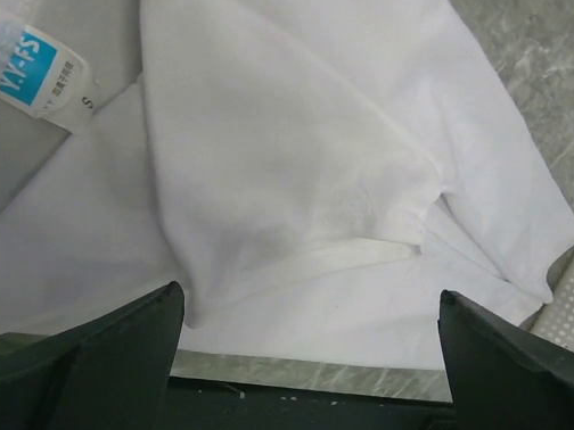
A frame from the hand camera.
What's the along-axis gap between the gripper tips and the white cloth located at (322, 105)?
In the pointing direction, the distance still to close between the jaws and the white cloth located at (322, 105) is 11.6 centimeters.
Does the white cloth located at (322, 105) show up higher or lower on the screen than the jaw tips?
In the camera image, the white cloth located at (322, 105) appears higher than the jaw tips.
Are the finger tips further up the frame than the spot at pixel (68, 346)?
Yes.
